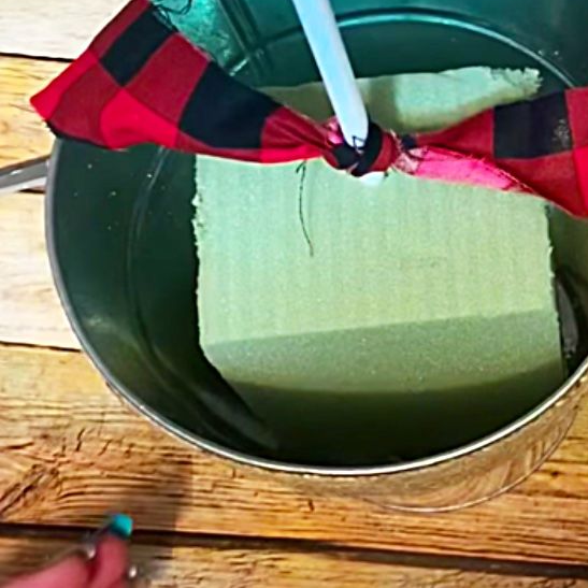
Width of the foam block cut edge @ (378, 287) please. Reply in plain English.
The true width of the foam block cut edge @ (378, 287) is 121 millimetres.
